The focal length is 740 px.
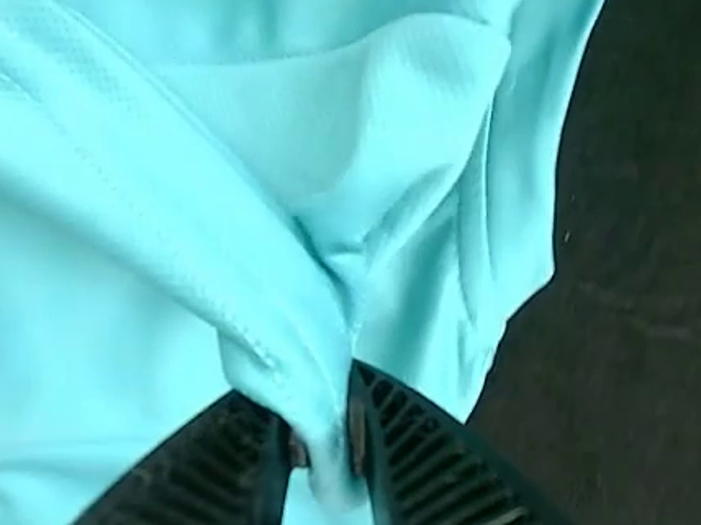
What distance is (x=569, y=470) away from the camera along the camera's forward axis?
23.2 centimetres

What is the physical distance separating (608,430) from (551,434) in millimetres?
17

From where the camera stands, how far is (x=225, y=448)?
106mm

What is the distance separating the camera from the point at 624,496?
0.774 feet

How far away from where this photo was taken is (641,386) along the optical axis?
0.22m

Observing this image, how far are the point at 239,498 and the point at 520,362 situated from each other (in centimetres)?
13.8

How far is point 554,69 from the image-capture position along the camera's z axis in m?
0.17

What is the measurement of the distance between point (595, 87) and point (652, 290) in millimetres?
60

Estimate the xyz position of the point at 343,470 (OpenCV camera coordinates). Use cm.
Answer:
(-0.1, 3.5, 12.5)

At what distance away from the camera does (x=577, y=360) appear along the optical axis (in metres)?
0.22

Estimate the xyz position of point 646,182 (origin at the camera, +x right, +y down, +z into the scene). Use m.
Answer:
(0.080, -0.022, 0.200)

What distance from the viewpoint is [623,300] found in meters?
0.21

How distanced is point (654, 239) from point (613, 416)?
57mm

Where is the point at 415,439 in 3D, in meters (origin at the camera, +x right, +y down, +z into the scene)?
(0.009, 0.026, 0.109)

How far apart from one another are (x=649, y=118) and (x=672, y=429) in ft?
0.32

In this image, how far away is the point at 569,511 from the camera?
0.780 feet

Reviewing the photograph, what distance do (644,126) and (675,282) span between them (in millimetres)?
46

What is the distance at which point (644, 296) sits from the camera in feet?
0.69
